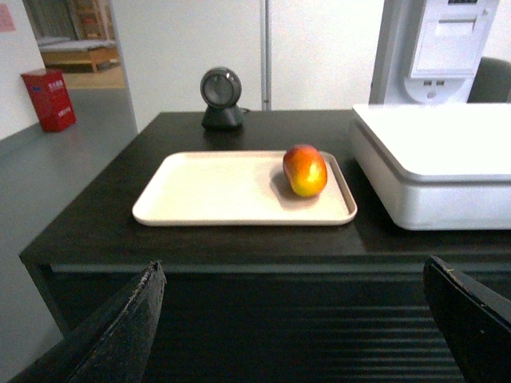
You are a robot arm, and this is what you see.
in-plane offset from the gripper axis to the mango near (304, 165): 0.052 m to the right / 0.122 m down
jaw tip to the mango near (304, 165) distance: 0.367 m
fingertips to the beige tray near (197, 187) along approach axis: 0.371 m
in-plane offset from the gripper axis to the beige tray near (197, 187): 0.109 m to the left / 0.173 m down
